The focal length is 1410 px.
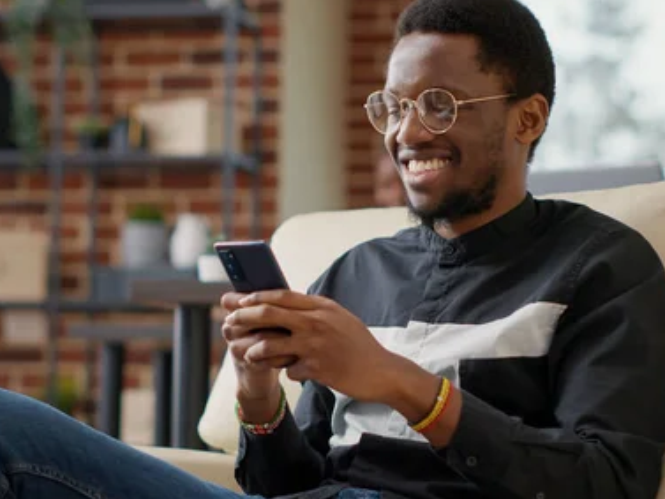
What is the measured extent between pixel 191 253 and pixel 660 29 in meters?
2.36

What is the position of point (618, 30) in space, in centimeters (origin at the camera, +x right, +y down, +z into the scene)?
(120, -92, 590)

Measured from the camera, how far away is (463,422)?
1.41 metres

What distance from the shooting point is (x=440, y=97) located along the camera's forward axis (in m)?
1.61

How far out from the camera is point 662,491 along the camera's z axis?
4.90 feet

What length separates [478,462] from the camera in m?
1.41

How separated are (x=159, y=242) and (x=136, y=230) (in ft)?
0.29

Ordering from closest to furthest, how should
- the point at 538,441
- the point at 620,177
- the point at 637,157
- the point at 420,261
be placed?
the point at 538,441 < the point at 420,261 < the point at 620,177 < the point at 637,157

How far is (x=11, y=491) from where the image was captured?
4.89 feet

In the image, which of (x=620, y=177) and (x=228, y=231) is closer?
(x=620, y=177)

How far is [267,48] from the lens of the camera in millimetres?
5013

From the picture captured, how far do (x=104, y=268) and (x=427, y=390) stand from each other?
3.49 m

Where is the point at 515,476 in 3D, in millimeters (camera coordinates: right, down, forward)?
(183, 227, 1407)

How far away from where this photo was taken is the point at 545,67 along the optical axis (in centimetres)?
170

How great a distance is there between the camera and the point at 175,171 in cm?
505

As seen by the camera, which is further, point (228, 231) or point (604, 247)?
point (228, 231)

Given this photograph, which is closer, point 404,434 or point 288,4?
point 404,434

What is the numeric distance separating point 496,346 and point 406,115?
286 mm

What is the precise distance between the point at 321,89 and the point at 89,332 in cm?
231

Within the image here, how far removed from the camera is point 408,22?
65.9 inches

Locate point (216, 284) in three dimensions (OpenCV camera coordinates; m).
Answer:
(-0.20, 0.06, 2.41)

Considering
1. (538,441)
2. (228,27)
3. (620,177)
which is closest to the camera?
(538,441)

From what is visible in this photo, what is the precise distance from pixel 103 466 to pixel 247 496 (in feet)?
0.64
